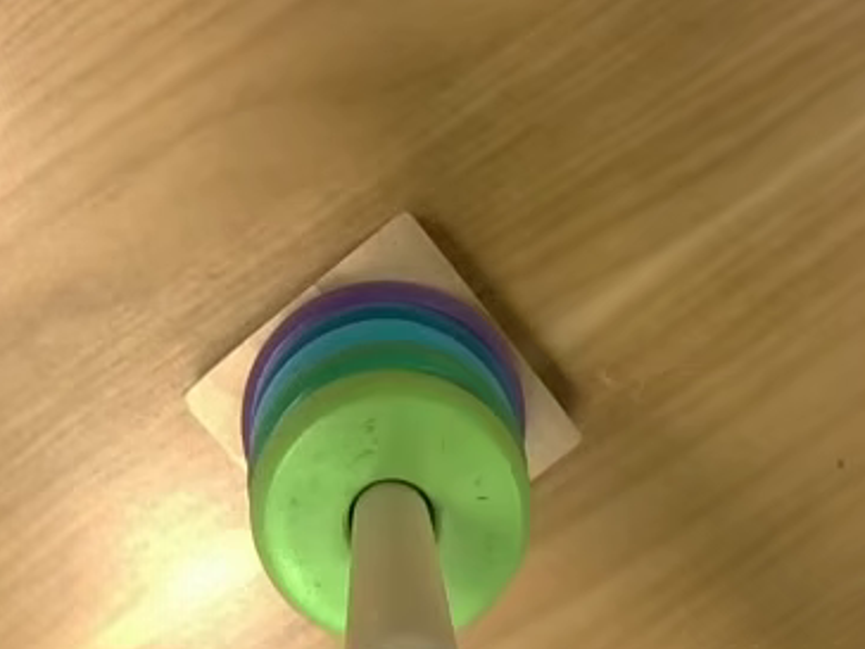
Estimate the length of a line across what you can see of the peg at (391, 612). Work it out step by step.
Physical size ≈ 1.3 cm
Edges: (348, 612), (447, 612)
Apparent size = 447 - 348 = 99 px
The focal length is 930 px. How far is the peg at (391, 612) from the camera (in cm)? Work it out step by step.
Distance = focal length · physical size / apparent size = 930 · 1.3 / 99 = 12.2 cm
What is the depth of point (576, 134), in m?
0.272
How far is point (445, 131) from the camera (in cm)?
27.1
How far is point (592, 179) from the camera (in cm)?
27.5
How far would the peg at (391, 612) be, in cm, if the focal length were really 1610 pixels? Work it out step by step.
Distance = focal length · physical size / apparent size = 1610 · 1.3 / 99 = 21.1 cm
